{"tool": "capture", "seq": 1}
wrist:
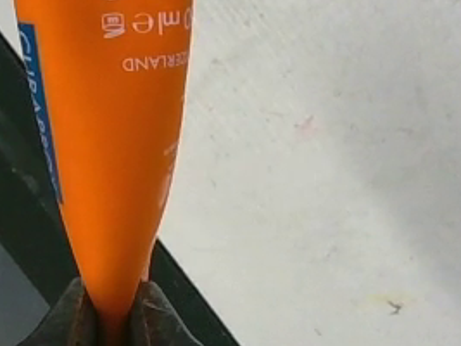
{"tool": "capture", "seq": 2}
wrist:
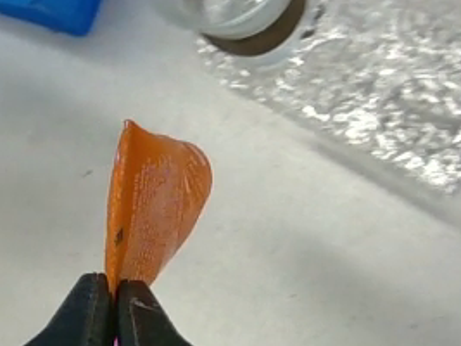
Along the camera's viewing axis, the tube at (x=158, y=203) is 6.0 inches out.
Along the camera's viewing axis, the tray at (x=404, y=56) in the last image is 16.9 inches out.
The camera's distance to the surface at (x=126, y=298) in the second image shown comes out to 4.9 inches.
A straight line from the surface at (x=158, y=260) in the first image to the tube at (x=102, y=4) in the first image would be 12.7 inches long.
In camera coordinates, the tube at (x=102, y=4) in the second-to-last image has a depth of 4.1 inches.
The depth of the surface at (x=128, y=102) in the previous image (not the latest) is 4.4 inches.
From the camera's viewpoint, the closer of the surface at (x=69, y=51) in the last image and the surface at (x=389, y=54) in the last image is the surface at (x=389, y=54) in the last image.
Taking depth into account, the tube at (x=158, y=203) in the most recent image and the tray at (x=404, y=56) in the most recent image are 12.2 inches apart.
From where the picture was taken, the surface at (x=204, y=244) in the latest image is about 17.7 inches away.
